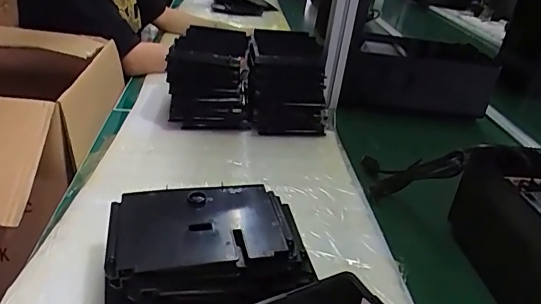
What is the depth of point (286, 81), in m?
0.83
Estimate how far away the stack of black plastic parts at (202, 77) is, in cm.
89.4
